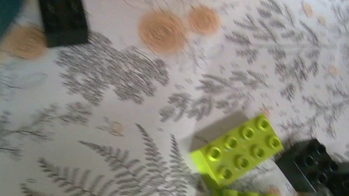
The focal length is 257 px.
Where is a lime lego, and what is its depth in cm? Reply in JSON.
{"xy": [238, 149], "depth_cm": 18.6}
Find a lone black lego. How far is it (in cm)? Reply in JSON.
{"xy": [64, 19], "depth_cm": 17.7}
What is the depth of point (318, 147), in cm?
19.9
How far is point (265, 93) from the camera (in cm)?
22.5
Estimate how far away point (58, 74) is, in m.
0.187
